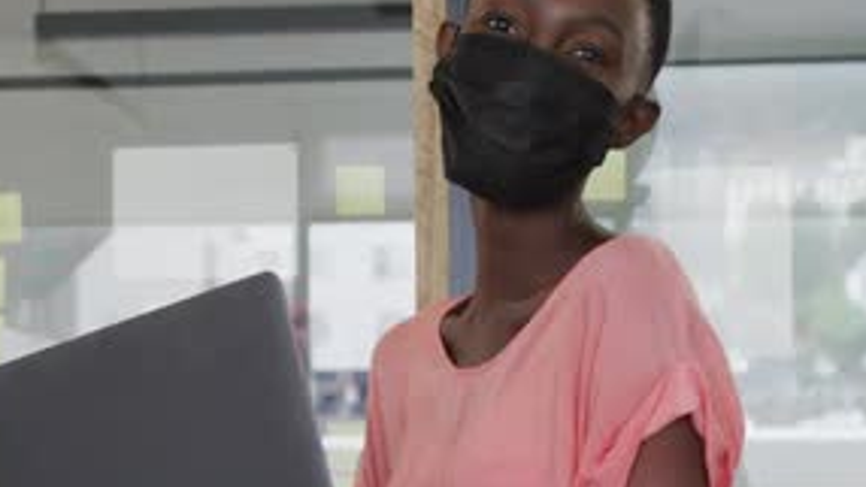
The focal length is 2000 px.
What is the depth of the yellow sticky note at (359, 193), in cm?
311.6
